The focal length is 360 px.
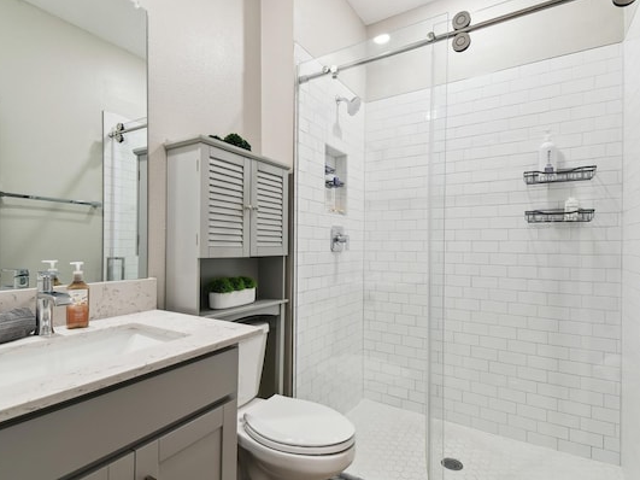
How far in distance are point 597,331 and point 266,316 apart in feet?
5.94

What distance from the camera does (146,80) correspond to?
59.7 inches

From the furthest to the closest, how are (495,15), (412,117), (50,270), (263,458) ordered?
(412,117) → (495,15) → (263,458) → (50,270)

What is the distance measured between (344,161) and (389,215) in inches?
18.4

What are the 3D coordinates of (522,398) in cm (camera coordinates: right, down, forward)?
(120, 94, 214)

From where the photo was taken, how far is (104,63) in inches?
54.2

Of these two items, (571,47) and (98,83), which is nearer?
(98,83)

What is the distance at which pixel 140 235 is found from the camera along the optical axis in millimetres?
1506

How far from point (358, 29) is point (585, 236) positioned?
2.14 metres

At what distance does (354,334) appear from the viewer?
7.88ft

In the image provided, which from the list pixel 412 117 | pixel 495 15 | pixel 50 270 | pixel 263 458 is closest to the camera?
pixel 50 270

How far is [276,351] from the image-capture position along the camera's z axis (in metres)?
2.05

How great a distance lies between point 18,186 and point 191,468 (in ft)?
3.40

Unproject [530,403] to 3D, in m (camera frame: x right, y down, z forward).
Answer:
(1.23, 0.96, 2.12)

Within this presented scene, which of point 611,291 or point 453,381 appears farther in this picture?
point 453,381

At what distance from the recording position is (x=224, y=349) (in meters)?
1.11

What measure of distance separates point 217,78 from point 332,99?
28.7 inches

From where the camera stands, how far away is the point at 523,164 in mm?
2193

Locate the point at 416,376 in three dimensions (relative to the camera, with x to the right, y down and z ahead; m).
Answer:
(0.61, 0.86, 2.26)

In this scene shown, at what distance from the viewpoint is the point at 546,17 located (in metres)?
2.11

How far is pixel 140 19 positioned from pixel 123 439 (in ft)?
5.11

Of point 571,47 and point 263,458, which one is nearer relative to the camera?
point 263,458

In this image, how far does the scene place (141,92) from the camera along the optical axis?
4.91 feet
